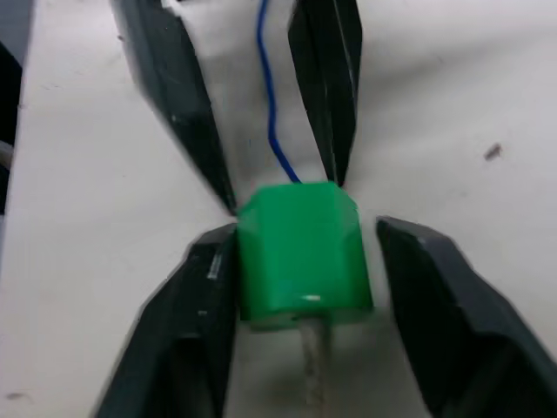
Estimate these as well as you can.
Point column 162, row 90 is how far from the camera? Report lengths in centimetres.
8.0 centimetres

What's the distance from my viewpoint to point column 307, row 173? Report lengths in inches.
4.4 inches

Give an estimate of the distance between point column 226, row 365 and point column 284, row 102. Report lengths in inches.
3.6 inches

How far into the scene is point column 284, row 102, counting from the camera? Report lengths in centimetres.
12.8 centimetres

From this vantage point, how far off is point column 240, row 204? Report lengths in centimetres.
10.9 centimetres

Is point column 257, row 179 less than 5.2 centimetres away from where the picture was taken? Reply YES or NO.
NO

